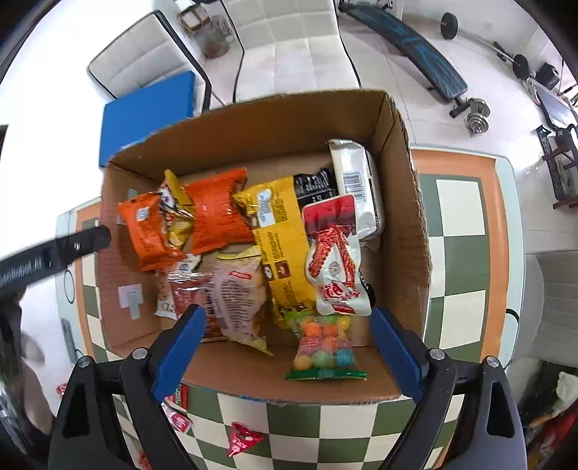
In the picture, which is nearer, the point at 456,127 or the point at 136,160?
the point at 136,160

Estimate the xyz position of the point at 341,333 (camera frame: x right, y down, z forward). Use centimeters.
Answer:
(5.3, 9.0, 20.6)

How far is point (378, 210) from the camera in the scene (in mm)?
193

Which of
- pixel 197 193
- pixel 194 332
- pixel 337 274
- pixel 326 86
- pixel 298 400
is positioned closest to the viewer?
pixel 194 332

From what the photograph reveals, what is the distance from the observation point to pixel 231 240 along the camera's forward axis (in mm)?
266

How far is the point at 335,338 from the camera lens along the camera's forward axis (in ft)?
0.654

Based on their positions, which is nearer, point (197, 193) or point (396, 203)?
point (396, 203)

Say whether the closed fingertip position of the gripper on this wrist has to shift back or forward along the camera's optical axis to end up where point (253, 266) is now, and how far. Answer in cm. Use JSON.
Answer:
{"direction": "forward", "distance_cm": 9.9}

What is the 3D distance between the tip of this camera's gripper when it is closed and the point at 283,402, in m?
0.096

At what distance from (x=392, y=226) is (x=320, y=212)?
0.072 meters

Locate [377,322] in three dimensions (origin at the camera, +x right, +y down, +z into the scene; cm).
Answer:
(4.3, 3.8, 9.8)

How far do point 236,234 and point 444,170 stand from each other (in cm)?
28.9

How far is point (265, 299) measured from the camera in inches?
9.38

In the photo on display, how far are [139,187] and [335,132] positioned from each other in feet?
0.927

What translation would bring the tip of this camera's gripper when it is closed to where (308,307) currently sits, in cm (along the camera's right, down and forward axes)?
(2.0, 3.2, 10.3)

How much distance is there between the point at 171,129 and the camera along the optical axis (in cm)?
18.8

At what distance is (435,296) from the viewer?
233mm

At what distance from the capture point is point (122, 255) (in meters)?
0.245

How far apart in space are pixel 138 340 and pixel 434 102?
5.079 ft

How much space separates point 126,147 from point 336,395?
34.3 cm

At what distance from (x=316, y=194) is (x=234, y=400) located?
1.055ft

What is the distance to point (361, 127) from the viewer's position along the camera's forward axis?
0.197m

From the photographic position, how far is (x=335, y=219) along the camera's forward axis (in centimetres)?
19.4

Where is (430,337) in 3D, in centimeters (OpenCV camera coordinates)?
(18.6, 12.3, 23.0)

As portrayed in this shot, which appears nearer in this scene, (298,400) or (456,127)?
(298,400)

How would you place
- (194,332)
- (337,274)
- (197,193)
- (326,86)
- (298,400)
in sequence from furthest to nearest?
(326,86) > (197,193) > (337,274) > (298,400) > (194,332)

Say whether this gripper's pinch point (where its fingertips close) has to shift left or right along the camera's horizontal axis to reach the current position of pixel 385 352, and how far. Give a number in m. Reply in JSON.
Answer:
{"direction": "right", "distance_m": 0.043}
